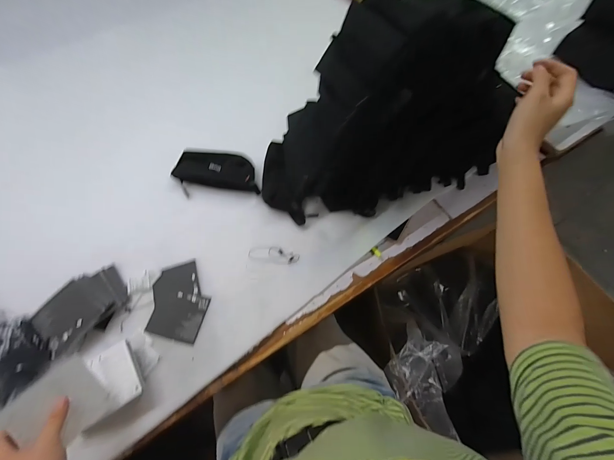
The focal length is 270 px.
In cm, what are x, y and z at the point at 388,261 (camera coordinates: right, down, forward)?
(17.4, 6.7, 57.1)

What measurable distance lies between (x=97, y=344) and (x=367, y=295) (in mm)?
575

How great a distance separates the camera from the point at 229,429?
1.625ft

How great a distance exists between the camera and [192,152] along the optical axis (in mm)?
621

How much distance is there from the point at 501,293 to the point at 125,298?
63.0 centimetres

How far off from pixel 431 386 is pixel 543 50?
972 mm

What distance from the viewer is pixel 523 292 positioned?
0.314 m

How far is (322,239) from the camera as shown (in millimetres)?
576

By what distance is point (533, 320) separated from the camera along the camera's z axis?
30.1 centimetres

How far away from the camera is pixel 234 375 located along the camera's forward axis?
479 millimetres

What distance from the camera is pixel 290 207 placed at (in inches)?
23.20

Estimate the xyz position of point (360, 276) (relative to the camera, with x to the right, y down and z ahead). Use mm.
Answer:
(111, 95, 554)

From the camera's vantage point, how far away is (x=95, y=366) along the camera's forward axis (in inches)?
17.21

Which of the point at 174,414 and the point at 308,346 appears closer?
the point at 174,414

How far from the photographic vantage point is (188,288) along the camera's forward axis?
52.9cm

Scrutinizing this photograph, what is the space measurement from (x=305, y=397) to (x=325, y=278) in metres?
0.220

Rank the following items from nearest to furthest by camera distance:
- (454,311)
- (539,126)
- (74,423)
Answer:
1. (539,126)
2. (74,423)
3. (454,311)

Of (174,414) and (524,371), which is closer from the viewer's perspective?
(524,371)

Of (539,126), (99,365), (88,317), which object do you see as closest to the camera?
(539,126)

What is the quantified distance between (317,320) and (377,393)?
0.571 feet

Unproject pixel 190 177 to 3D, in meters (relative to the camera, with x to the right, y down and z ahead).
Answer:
(-0.273, -0.124, 0.629)

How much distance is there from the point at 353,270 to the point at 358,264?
0.66 inches
